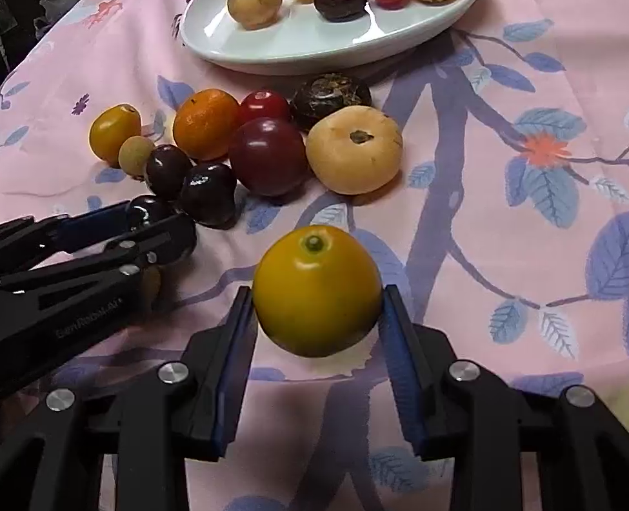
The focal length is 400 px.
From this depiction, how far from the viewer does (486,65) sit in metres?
0.212

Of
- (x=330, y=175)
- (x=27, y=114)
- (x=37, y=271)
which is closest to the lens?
(x=37, y=271)

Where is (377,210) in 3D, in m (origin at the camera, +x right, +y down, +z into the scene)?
(0.030, -0.021, 0.187)

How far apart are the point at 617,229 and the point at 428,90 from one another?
5.31 inches

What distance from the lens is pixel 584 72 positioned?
0.612 ft

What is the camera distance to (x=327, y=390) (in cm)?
13.1

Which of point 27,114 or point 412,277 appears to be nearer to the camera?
point 412,277

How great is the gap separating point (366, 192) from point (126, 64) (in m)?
0.306

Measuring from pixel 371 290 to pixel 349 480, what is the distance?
6.4 centimetres

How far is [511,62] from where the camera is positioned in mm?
207

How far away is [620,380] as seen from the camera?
4.33 inches

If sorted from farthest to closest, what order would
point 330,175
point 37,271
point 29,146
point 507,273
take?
1. point 29,146
2. point 330,175
3. point 507,273
4. point 37,271

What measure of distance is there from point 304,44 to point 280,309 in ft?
0.740

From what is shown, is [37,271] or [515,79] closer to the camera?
[37,271]

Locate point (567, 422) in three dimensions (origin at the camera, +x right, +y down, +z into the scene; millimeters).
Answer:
(48, 35, 61)

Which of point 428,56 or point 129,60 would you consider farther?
point 129,60

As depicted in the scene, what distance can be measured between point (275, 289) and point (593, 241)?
13.7 cm

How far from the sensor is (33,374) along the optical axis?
10.0cm

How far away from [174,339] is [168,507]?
136 millimetres

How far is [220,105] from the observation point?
0.212m

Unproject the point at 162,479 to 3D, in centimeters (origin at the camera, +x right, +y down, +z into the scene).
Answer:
(-2.4, 3.7, 5.3)

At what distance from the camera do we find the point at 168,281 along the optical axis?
19.6cm

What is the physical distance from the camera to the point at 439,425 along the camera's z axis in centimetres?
7.0
